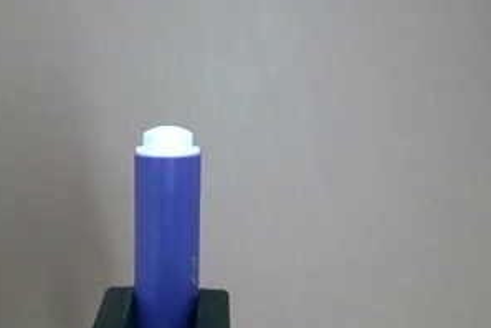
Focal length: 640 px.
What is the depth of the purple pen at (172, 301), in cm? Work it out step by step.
Real size ≈ 1.4 cm
Edge pixels: (137, 301), (196, 301)
Size in the image = 196 − 137 = 59 px
Depth = focal length × real size / size in the image = 640 × 1.4 / 59 = 15.2 cm
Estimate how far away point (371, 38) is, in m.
0.408
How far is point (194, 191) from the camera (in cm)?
15.3
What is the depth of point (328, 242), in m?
0.397
